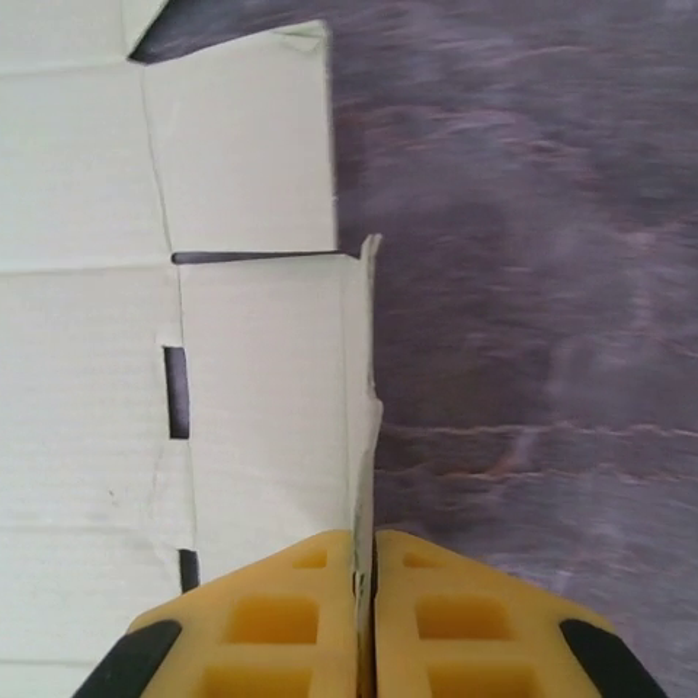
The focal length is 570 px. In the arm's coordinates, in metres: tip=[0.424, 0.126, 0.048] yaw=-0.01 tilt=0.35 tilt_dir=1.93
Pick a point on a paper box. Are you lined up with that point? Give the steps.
Paper box: pixel (63, 166)
Going straight down, the gripper lands at: (387, 490)
Gap right in the picture ≈ -0.068 m
Gap up in the picture ≈ 0.069 m
Picture right, in the arm's axes = (cos(yaw), sin(yaw)) = (cos(-0.01), sin(-0.01)) = (1.000, -0.010)
Picture up, in the arm's axes = (-sin(yaw), cos(yaw)) = (0.010, 1.000)
Move = gap right * picture right + gap up * picture up = -0.068 * (1.000, -0.010) + 0.069 * (0.010, 1.000) = (-0.067, 0.070) m
New position = tip + move = (0.424, 0.126) + (-0.067, 0.070) = (0.357, 0.196) m
Length of the move = sqrt((-0.067)^2 + 0.070^2) = 0.097 m
Lined up (within 0.02 m)? 0.097 >= 0.02, so no
